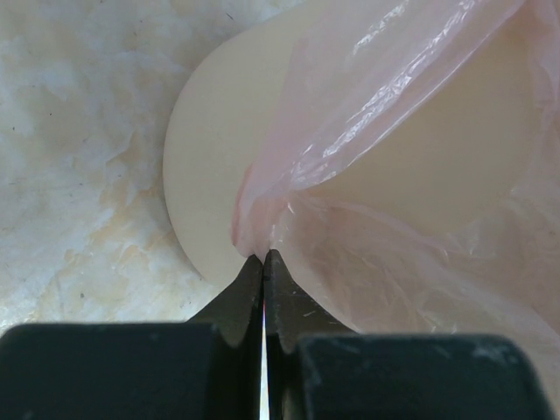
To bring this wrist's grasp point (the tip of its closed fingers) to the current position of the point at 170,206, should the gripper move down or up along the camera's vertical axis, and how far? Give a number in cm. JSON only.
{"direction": "up", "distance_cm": 2.1}

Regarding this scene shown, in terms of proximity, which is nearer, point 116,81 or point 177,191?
point 116,81

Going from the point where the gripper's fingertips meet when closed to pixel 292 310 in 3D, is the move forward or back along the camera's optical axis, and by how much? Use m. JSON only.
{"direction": "back", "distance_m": 0.062}

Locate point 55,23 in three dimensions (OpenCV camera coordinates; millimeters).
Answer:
(-119, -99, 194)

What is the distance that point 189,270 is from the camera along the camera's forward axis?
27.0cm

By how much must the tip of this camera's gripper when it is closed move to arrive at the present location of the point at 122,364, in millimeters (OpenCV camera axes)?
(-7, -6, -118)

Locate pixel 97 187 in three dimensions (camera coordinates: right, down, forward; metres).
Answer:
(-0.107, -0.013, 0.217)

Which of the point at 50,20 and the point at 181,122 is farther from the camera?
the point at 181,122

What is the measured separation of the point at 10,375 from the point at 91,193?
8.10 inches

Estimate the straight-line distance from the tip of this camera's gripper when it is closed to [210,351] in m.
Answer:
0.116

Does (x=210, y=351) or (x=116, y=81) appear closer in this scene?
(x=210, y=351)

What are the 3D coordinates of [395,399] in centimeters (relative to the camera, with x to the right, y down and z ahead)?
(0.9, 1.5, 3.0)

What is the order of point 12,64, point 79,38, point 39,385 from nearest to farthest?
point 39,385 < point 12,64 < point 79,38

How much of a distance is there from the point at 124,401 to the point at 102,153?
216mm

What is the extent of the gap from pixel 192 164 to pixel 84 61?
0.084m

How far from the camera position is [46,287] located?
0.660 ft

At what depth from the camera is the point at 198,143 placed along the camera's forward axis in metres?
0.243

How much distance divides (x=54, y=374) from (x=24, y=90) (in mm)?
206

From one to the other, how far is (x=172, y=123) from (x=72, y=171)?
0.232 feet

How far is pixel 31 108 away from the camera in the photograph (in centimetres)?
18.9

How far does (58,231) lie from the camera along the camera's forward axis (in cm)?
20.3

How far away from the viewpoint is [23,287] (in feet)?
0.632

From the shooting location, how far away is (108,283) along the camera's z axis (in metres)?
0.227

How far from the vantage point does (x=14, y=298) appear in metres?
0.190

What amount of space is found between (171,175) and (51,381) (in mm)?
226

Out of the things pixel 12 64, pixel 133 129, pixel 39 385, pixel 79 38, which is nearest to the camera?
pixel 39 385

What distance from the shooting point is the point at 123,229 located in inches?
9.09
